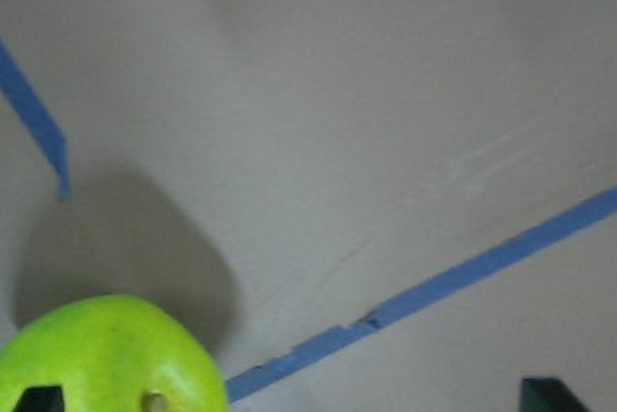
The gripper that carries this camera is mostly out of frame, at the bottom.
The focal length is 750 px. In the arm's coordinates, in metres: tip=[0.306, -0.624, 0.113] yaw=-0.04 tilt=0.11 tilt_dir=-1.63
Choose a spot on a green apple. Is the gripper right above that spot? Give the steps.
Green apple: at (141, 387)
Where the gripper would land: (266, 224)
Error right in the image ≈ -0.040 m
Error up in the image ≈ -0.033 m
Image right, in the arm's axes = (cos(yaw), sin(yaw)) = (cos(-0.04), sin(-0.04)) = (0.999, -0.040)
Image up, in the arm's axes = (-sin(yaw), cos(yaw)) = (0.040, 0.999)
Move = error right * image right + error up * image up = -0.040 * (0.999, -0.040) + (-0.033) * (0.040, 0.999) = (-0.041, -0.031) m
New position = tip + move = (0.306, -0.624) + (-0.041, -0.031) = (0.265, -0.655) m
Distance to move = sqrt((-0.041)^2 + (-0.031)^2) = 0.051 m
Lined up (within 0.02 m)? 0.051 >= 0.02, so no
